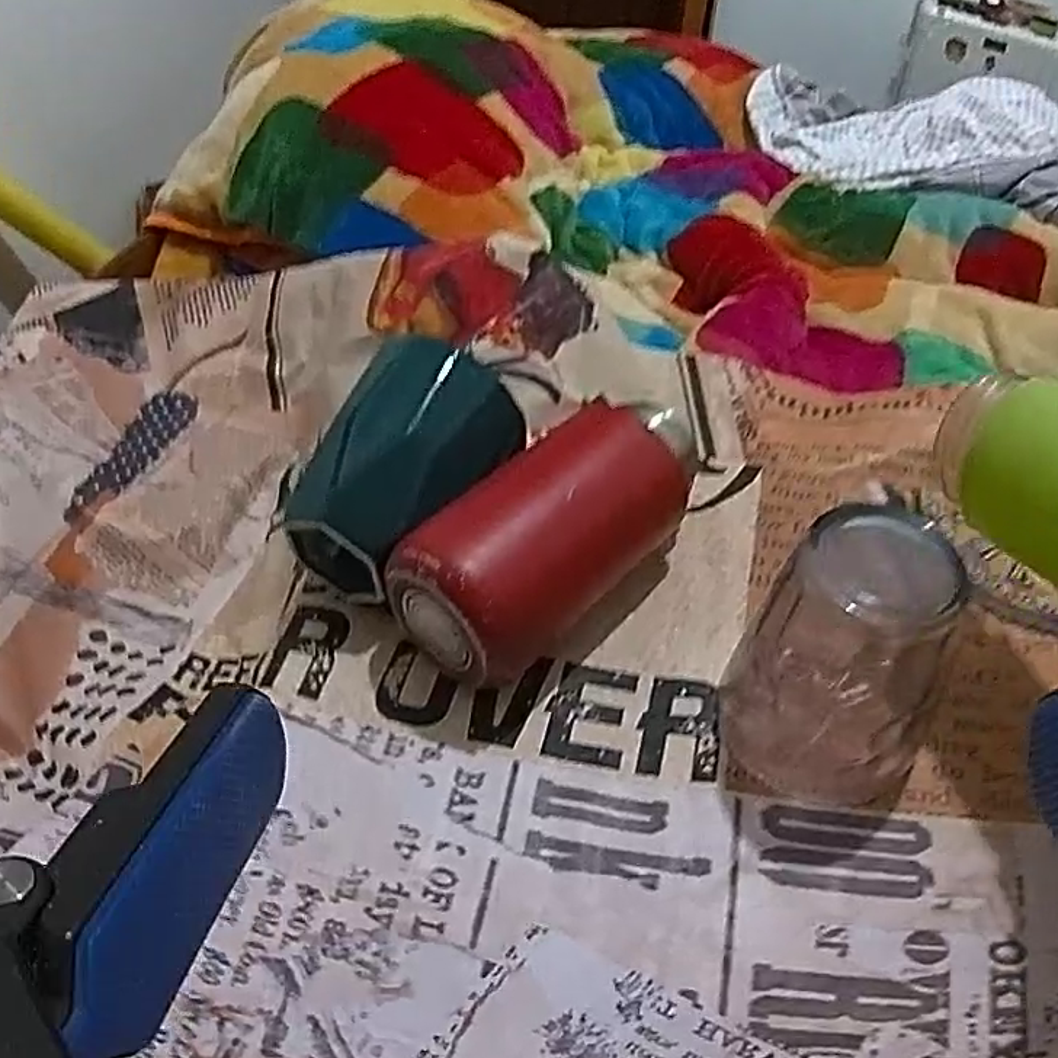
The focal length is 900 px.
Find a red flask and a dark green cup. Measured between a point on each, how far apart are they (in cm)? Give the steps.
Red flask: at (539, 536), depth ≈ 29.2 cm
Dark green cup: at (394, 449), depth ≈ 30.6 cm
Difference across the image ≈ 6.1 cm
Depth difference = 30.6 - 29.2 = 1.4 cm
Straight-line distance = √(difference across the image² + depth difference²) = √(6.1² + 1.4²) = 6.3 cm
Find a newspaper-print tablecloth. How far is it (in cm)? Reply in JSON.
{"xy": [510, 900], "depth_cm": 24.1}
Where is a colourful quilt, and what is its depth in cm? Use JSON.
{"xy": [656, 188], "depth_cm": 84.5}
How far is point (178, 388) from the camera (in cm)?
59.5
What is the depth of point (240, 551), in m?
0.479
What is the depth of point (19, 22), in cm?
101.8
